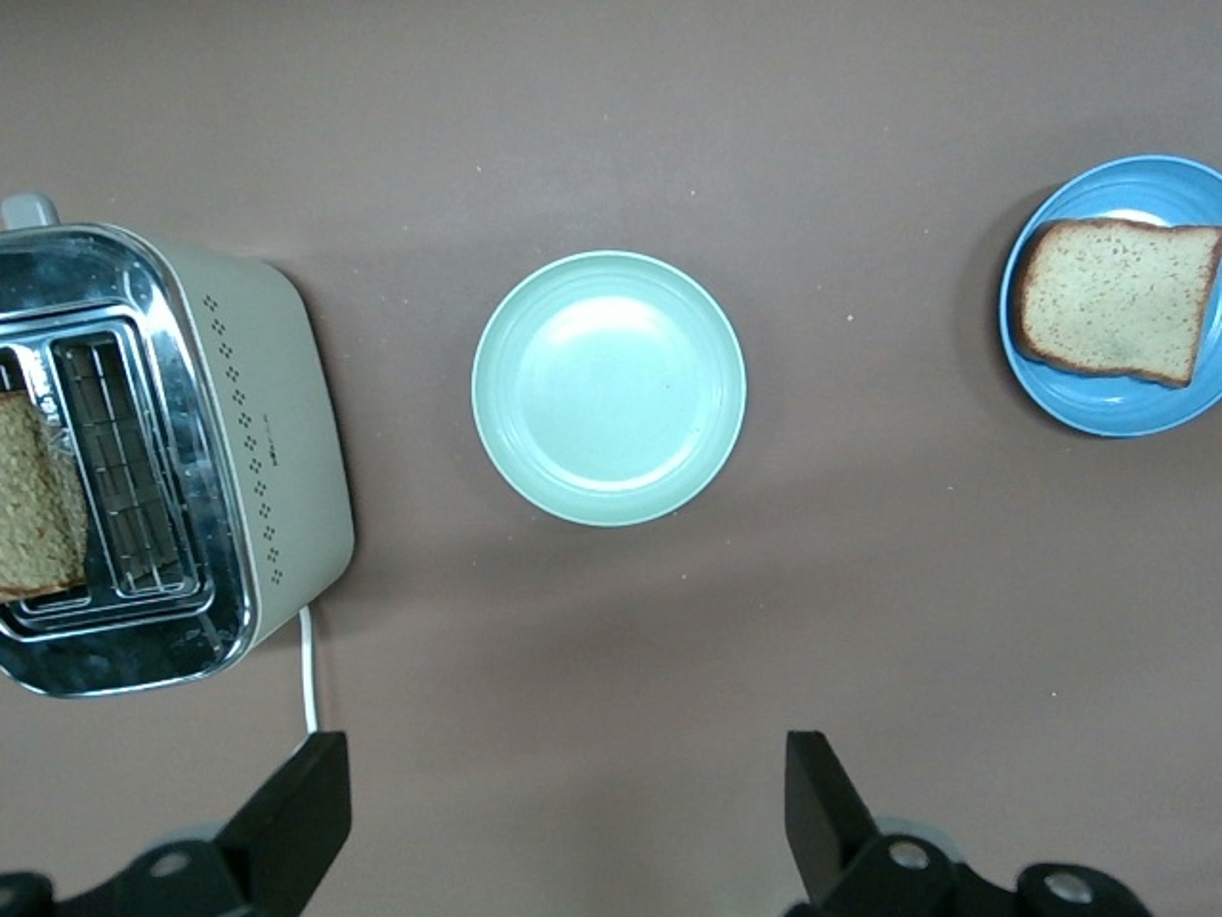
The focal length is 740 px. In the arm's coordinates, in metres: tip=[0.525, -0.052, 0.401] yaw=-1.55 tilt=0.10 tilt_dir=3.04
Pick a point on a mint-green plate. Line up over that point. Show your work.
Mint-green plate: pixel (610, 388)
Spot straight below the gripper: (609, 449)
Error right in the image ~ 0.002 m
Error up in the image ~ 0.046 m
Image right, in the arm's axes = (cos(yaw), sin(yaw)) = (cos(-1.55), sin(-1.55)) = (0.021, -1.000)
Image up, in the arm's axes = (-sin(yaw), cos(yaw)) = (1.000, 0.021)
Move = error right * image right + error up * image up = 0.002 * (0.021, -1.000) + 0.046 * (1.000, 0.021) = (0.046, -0.001) m
New position = tip + move = (0.525, -0.052) + (0.046, -0.001) = (0.571, -0.053) m
Distance to move = sqrt(0.046**2 + (-0.001)**2) = 0.046 m
Already lined up (within 0.02 m)? 0.046 >= 0.02, so no
